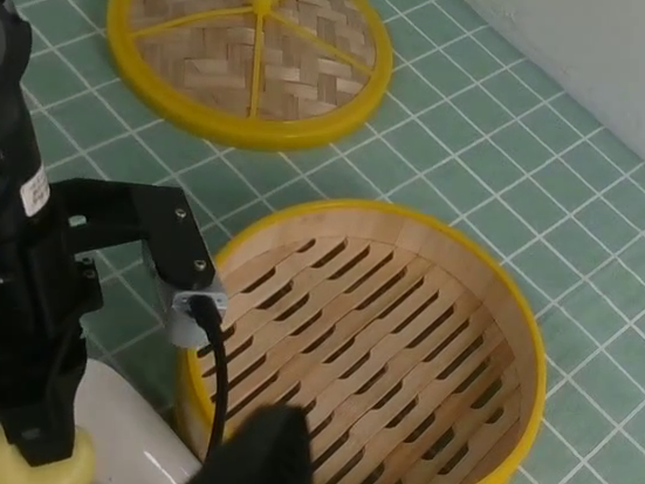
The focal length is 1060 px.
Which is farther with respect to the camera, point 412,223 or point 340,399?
point 412,223

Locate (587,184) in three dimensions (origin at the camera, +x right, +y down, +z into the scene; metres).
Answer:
(0.223, -0.048, 0.877)

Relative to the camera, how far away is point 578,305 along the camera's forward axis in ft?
2.598

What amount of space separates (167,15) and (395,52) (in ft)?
0.650

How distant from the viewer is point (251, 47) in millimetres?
845

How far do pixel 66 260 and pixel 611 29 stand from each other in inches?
22.01

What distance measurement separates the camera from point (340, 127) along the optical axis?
83.1 centimetres

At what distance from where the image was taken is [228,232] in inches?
30.34

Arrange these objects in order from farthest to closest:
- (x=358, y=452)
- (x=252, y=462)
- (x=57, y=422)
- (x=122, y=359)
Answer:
(x=122, y=359) → (x=358, y=452) → (x=57, y=422) → (x=252, y=462)

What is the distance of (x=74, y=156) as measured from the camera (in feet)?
2.586

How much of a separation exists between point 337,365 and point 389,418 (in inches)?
1.88

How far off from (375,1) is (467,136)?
17.5cm

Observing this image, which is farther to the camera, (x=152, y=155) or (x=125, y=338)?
(x=152, y=155)

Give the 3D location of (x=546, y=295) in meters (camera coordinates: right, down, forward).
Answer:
(0.168, 0.041, 0.791)

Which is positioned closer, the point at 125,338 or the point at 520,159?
the point at 125,338

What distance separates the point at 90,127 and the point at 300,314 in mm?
233

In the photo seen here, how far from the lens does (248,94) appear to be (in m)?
0.822

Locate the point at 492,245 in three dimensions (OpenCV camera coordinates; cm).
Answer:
(13.1, 0.3, 81.4)

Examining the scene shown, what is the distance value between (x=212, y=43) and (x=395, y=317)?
280mm

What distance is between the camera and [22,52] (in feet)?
1.447

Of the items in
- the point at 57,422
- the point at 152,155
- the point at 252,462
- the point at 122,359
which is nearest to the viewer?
the point at 252,462

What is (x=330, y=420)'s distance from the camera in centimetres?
65.3

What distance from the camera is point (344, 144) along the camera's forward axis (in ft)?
2.785
